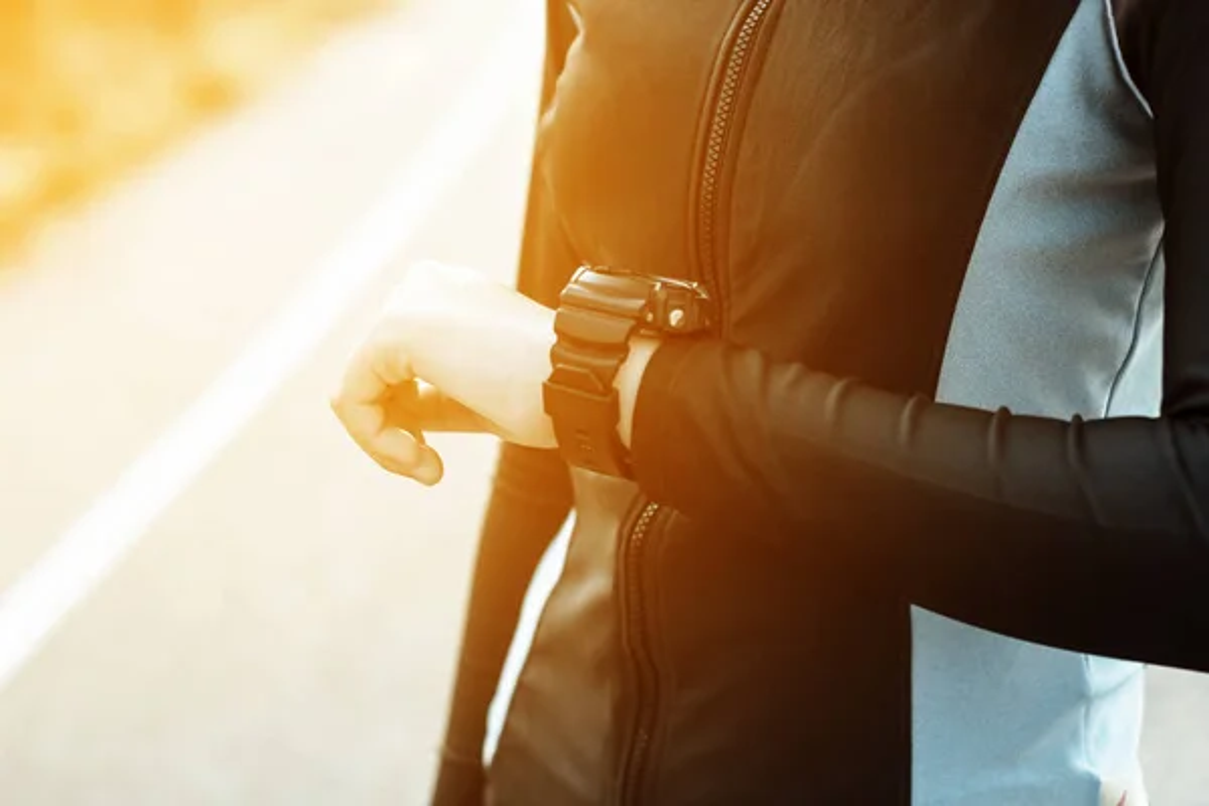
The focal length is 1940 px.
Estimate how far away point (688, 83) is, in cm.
67.1
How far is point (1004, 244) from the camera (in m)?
0.626
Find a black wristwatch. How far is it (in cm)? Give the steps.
Position in the image: (605, 351)
Endpoints: (563, 456), (645, 275)
Apparent span = √((645 − 563)² + (456 − 275)²) = 199 px
True span ≈ 6.5 cm
Distance from the camera = focal length × true span / apparent span = 1940 × 6.5 / 199 = 63.4 cm
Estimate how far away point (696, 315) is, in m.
0.628
